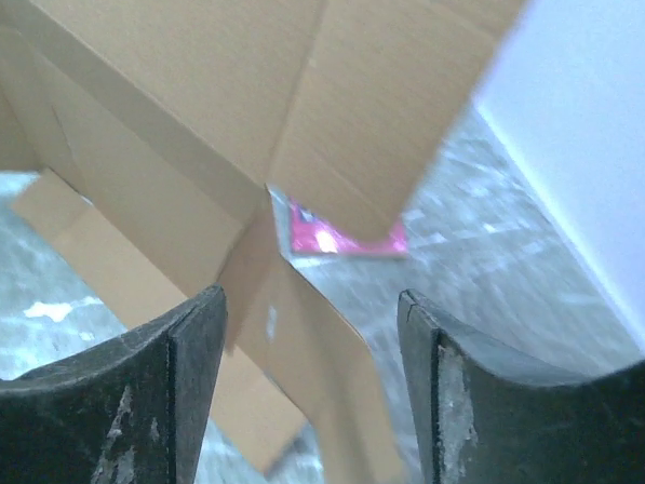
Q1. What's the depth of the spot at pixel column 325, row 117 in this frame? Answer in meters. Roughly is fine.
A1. 0.14 meters

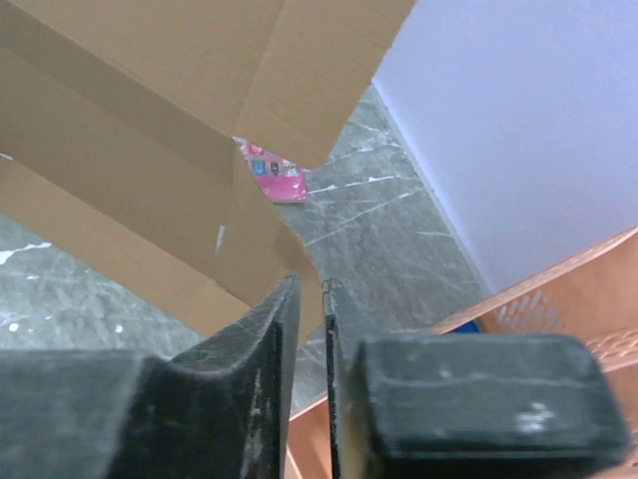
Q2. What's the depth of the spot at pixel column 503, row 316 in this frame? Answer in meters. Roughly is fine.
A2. 0.50 meters

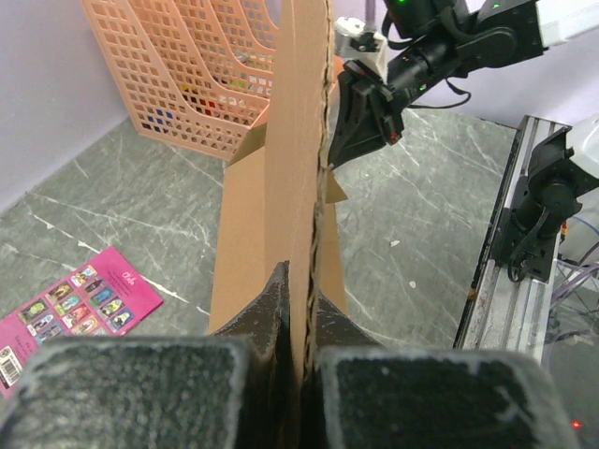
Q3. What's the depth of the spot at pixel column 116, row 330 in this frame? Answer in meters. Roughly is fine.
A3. 0.47 meters

